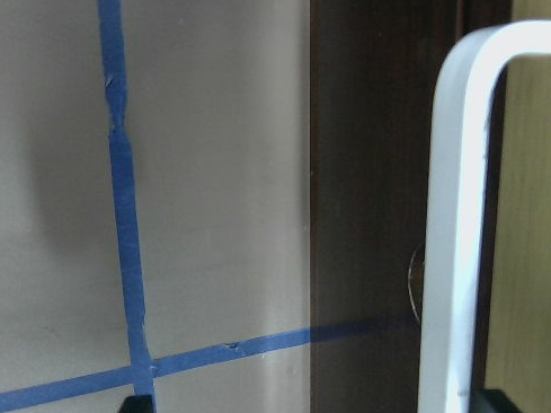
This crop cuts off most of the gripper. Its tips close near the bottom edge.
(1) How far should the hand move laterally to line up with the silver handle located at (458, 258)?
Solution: right 0.041 m
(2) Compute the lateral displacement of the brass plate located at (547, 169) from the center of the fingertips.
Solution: right 0.061 m
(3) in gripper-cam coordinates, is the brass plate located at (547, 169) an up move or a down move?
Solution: up
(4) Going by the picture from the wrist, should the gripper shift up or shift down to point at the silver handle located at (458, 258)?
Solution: up
